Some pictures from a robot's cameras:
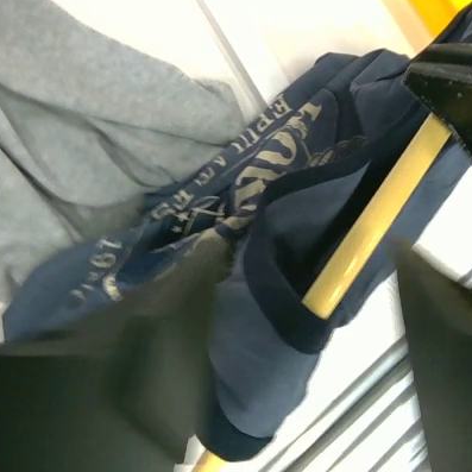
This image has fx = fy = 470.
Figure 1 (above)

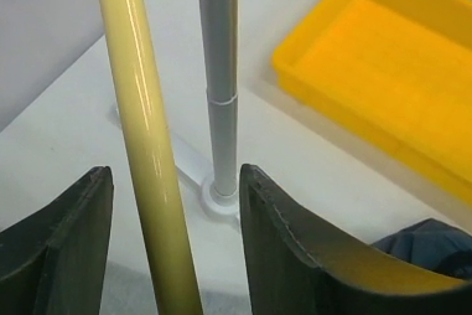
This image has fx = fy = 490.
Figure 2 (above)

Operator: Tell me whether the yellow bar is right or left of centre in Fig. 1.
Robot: right
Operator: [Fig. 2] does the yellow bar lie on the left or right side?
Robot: left
